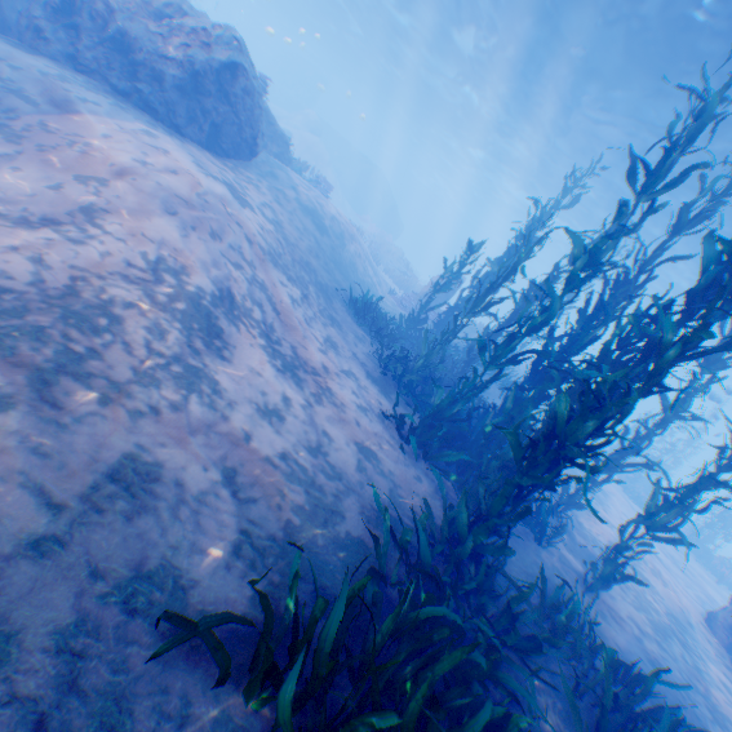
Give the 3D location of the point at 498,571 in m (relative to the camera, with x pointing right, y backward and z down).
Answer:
(1.67, -5.21, 2.55)

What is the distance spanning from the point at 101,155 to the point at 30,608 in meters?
6.40

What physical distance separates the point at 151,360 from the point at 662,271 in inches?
1372

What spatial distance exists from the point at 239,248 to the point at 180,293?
2.19m

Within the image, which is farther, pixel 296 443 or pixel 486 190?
pixel 486 190

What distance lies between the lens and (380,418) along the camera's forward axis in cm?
712

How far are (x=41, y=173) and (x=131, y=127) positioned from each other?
3.01m

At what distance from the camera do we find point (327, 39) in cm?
4205

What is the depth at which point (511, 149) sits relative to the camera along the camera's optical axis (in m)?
30.2

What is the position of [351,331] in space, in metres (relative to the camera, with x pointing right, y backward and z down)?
(-0.33, -10.00, -0.86)

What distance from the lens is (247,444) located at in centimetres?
430

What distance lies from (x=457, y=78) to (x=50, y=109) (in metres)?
27.2

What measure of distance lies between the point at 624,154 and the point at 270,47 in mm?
78980

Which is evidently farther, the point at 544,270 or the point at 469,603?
the point at 544,270

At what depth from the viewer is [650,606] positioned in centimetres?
913

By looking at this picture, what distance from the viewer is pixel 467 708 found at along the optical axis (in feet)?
10.2

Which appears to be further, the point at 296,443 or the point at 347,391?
the point at 347,391

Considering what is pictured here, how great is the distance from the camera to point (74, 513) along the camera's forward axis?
2822mm

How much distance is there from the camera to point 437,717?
2.60 metres

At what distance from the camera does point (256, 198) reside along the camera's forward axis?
10.2m

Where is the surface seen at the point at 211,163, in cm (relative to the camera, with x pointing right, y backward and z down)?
(-356, -949, -469)

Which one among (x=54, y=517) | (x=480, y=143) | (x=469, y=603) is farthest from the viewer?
(x=480, y=143)

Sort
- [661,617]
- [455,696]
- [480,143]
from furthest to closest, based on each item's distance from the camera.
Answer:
1. [480,143]
2. [661,617]
3. [455,696]
